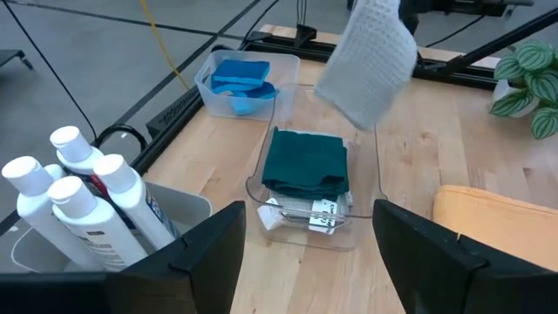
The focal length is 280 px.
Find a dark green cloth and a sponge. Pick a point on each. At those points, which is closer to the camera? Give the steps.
Dark green cloth: at (305, 169), depth ≈ 41.7 cm
Sponge: at (235, 71), depth ≈ 58.2 cm
Depths: 41.7 < 58.2
Closer to the camera: dark green cloth
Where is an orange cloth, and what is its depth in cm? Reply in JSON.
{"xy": [510, 223], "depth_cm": 39.2}
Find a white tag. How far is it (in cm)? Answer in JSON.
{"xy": [324, 206], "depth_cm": 40.9}
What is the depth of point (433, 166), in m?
0.499
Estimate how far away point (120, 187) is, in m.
0.265
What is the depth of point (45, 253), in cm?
32.0
